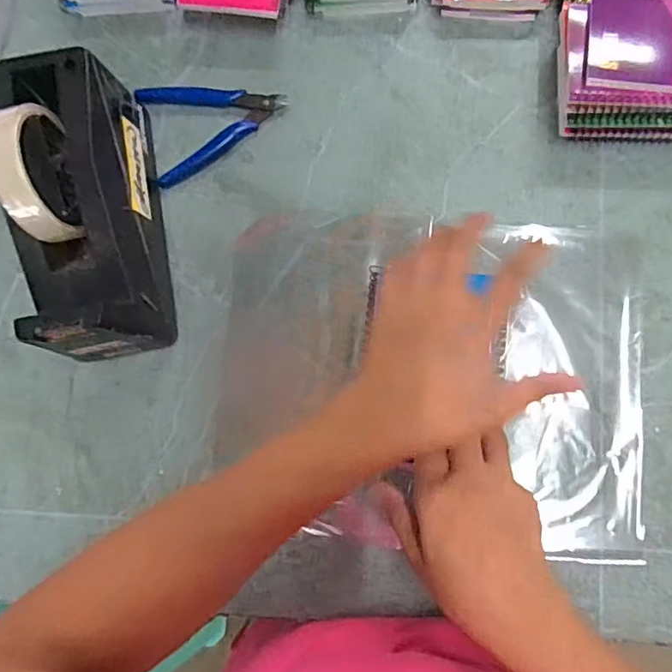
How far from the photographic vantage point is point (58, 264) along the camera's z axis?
40.0 cm

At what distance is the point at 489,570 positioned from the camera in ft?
0.929

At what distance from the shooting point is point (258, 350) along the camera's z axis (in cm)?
44.5

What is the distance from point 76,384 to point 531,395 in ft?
1.167

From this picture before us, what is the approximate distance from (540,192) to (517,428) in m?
0.193

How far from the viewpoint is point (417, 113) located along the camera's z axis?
0.449m

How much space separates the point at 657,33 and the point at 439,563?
39.7cm

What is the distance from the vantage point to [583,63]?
1.219ft

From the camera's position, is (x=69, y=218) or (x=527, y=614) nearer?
(x=527, y=614)

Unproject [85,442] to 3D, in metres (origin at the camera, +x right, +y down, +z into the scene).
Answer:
(-0.190, 0.081, 0.459)

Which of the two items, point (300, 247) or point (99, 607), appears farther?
point (300, 247)

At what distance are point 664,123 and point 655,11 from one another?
0.082 metres

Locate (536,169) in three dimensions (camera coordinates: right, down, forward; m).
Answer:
(0.167, -0.139, 0.424)

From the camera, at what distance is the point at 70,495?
455 mm

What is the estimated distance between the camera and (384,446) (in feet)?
0.921

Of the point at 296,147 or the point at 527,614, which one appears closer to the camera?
the point at 527,614

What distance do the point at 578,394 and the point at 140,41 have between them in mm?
478

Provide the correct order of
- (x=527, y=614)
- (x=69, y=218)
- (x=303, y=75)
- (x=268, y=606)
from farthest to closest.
(x=303, y=75), (x=268, y=606), (x=69, y=218), (x=527, y=614)

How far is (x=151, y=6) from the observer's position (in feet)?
1.576

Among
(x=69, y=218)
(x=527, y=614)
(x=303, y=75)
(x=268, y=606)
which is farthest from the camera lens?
(x=303, y=75)

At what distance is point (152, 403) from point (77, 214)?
0.504ft

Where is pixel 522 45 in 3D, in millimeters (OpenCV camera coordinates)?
(162, -252, 438)

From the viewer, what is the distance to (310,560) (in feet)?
1.375
